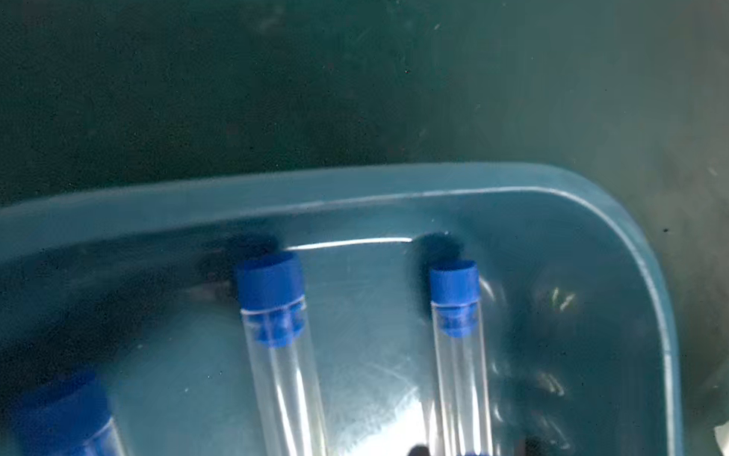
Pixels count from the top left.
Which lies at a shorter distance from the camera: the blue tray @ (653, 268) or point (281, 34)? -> the blue tray @ (653, 268)
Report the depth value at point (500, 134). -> Around 16.9 centimeters.
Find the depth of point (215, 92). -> Close to 13.8 centimeters.
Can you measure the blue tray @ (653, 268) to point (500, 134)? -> roughly 7.3 centimeters
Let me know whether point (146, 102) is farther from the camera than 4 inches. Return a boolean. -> true
